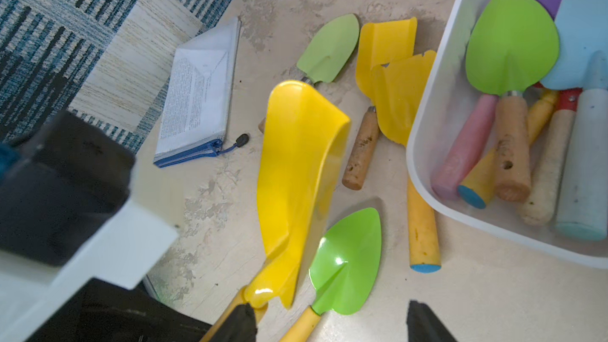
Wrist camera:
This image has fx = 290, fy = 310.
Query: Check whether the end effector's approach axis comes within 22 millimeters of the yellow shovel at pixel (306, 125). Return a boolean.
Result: False
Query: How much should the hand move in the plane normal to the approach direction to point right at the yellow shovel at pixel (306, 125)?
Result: 11 millimeters to the left, 43 millimeters up.
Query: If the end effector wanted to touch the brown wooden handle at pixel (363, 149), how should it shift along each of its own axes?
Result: 34 millimeters to the right, 37 millimeters down, 208 millimeters forward.
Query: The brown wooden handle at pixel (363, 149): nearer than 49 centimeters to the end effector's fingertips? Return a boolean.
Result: True
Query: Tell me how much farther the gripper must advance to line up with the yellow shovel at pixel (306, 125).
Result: Approx. 59 millimeters.
